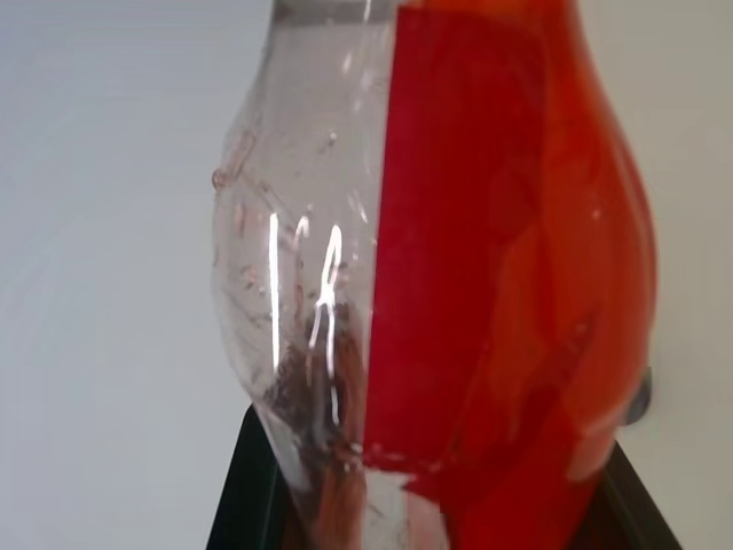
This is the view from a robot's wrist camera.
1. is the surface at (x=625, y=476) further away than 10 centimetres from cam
no
